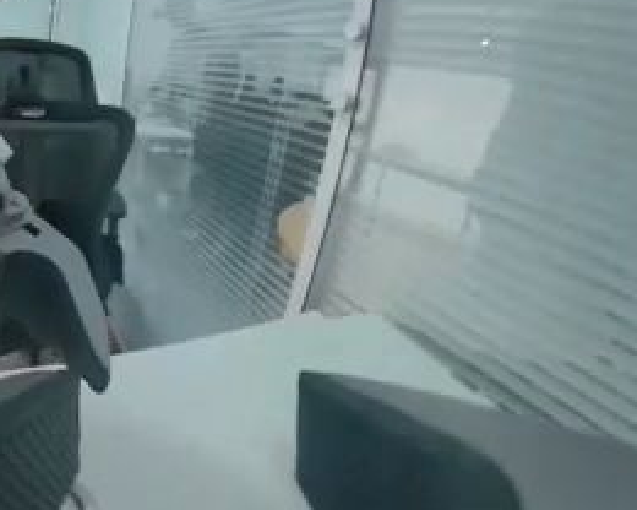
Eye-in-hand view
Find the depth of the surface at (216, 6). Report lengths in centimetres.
73.1 cm.

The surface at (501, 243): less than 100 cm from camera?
Yes.

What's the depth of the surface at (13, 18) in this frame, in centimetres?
235.4 cm.

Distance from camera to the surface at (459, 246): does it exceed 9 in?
Yes.

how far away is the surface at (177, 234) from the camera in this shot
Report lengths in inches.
38.5 in.

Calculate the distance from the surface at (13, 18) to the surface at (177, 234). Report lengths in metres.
3.720 m.

